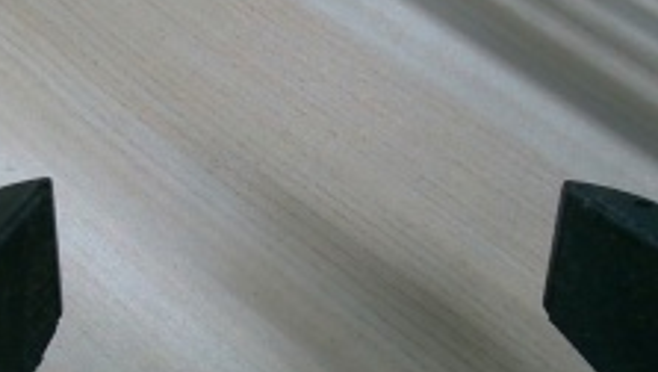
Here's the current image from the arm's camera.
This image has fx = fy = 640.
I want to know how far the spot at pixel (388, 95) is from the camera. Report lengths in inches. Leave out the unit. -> 5.7
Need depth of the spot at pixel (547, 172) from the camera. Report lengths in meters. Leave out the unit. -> 0.140
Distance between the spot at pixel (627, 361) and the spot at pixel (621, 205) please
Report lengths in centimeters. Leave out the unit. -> 2.0
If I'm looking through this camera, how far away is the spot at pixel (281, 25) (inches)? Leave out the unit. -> 5.9
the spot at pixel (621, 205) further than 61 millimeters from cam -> yep
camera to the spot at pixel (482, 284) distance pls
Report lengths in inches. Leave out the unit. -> 5.4
